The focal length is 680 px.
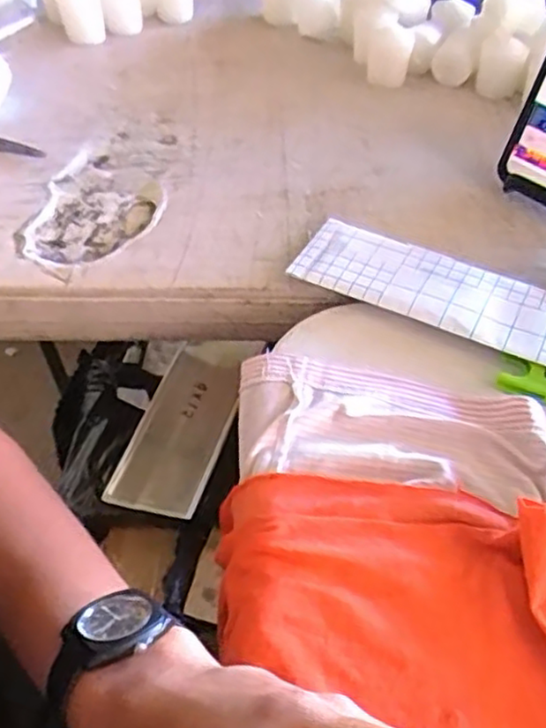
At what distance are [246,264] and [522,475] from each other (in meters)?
0.219

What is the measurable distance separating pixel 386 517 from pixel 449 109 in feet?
1.308

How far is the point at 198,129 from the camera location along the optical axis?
0.554 metres

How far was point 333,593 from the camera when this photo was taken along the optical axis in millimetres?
302

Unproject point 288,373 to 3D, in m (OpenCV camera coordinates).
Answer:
(0.010, 0.006, 0.385)

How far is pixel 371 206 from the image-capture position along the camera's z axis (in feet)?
1.579

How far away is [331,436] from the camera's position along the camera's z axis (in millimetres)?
361

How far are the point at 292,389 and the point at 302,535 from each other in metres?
0.091

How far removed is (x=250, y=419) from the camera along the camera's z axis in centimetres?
38.1

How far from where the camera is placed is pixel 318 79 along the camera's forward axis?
0.618 meters

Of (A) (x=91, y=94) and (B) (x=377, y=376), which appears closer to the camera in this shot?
(B) (x=377, y=376)

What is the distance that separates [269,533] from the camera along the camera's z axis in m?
0.318

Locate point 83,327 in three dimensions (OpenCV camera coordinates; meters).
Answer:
(-0.123, -0.023, 0.457)

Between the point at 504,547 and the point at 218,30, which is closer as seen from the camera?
the point at 504,547

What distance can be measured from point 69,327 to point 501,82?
0.426m

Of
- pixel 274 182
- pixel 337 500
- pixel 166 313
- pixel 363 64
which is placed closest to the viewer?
pixel 337 500

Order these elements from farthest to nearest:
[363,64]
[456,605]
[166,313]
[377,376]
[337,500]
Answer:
[363,64], [166,313], [377,376], [337,500], [456,605]

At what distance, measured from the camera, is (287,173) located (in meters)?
0.511

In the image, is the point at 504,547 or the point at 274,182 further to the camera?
the point at 274,182

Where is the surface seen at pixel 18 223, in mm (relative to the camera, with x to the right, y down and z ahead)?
(-169, -94, 474)

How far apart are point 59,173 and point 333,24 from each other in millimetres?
312

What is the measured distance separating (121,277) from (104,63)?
0.298 m

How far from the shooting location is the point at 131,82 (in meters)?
0.615
